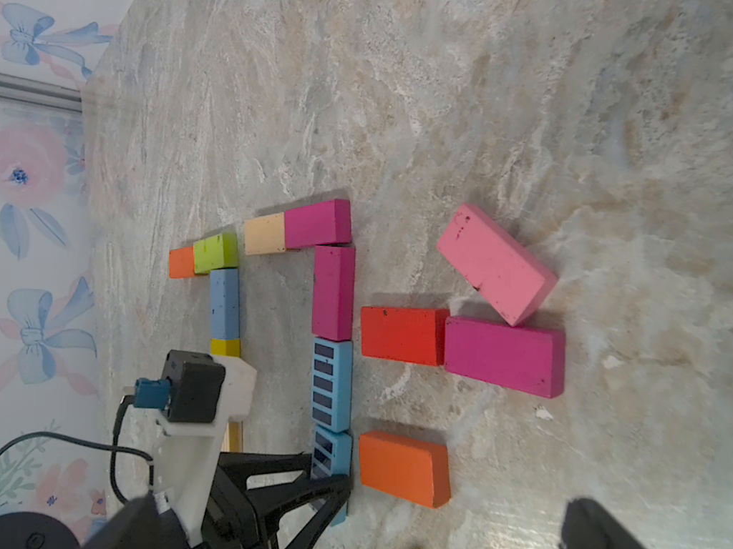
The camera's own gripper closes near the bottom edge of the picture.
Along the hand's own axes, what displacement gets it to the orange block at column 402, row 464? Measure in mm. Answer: right by 18 millimeters / down by 149 millimeters / forward by 144 millimeters
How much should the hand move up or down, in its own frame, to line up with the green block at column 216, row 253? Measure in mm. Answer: down by 116 millimeters
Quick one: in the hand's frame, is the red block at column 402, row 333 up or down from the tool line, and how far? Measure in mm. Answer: down by 83 millimeters
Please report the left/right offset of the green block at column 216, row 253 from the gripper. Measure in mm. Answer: left by 149 millimeters
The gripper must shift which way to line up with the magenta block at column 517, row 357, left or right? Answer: right
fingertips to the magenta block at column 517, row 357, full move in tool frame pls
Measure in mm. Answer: right by 71 millimeters / down by 62 millimeters / forward by 130 millimeters
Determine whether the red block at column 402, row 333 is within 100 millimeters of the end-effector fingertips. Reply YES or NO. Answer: NO
